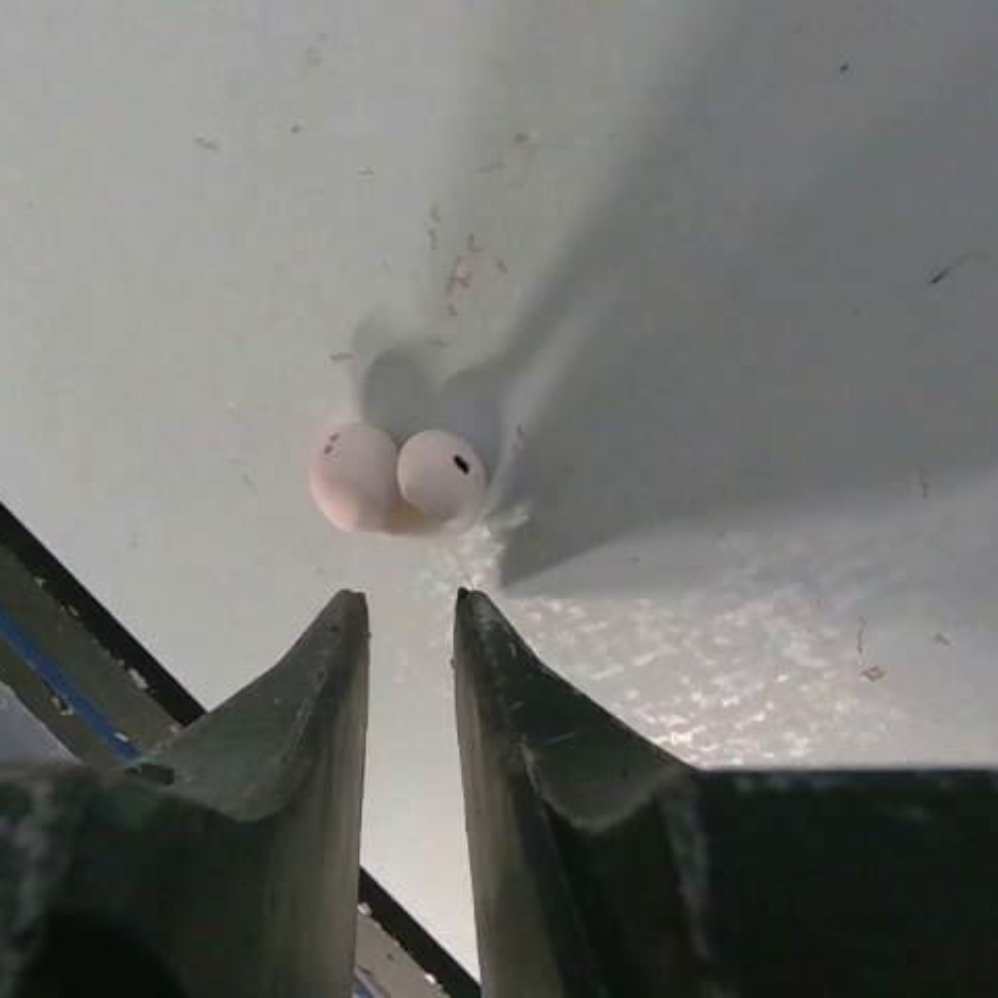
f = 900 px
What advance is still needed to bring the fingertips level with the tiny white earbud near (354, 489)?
Roughly 7 millimetres.
